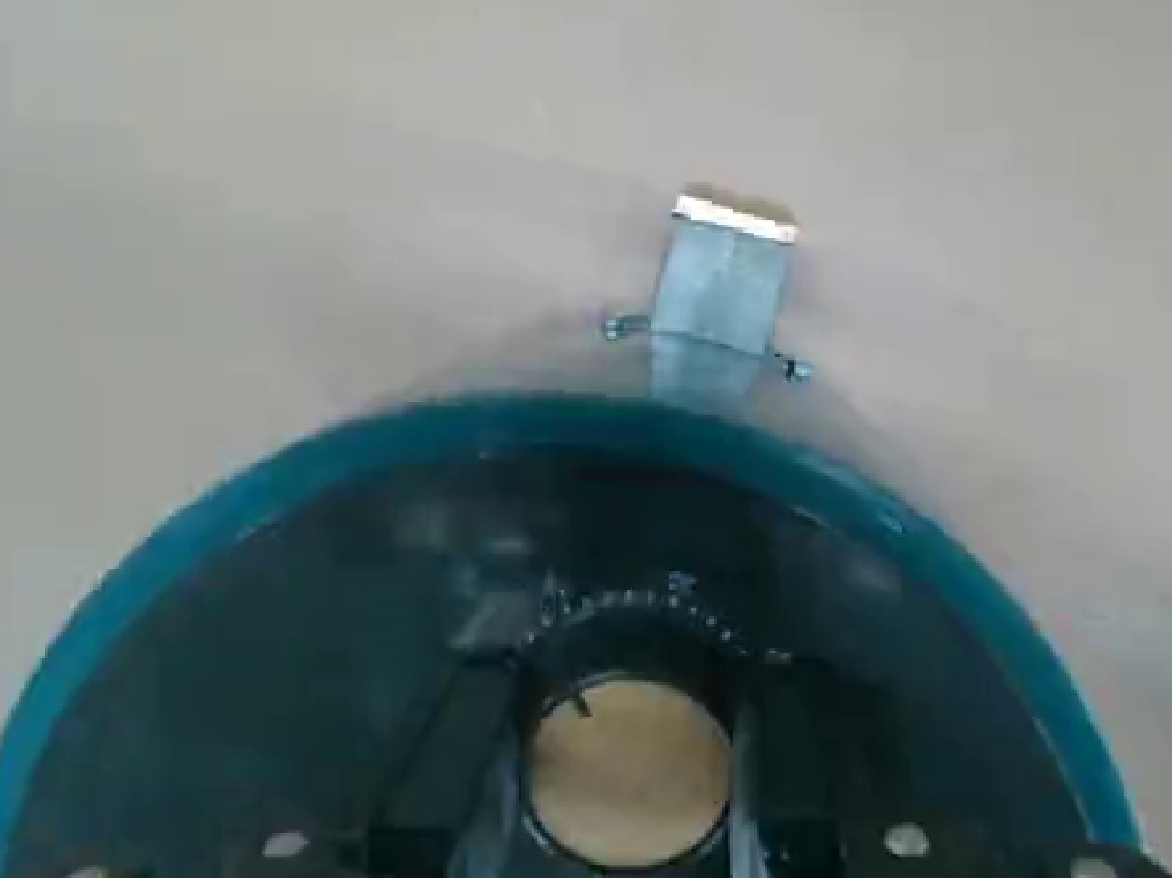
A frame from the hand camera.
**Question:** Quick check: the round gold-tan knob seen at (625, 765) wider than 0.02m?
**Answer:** yes

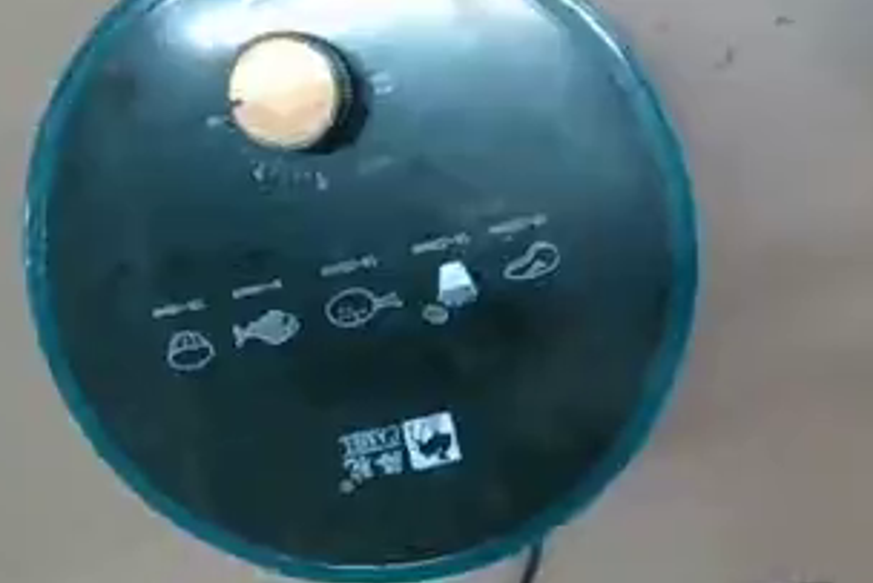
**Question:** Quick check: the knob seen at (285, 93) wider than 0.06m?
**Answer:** no

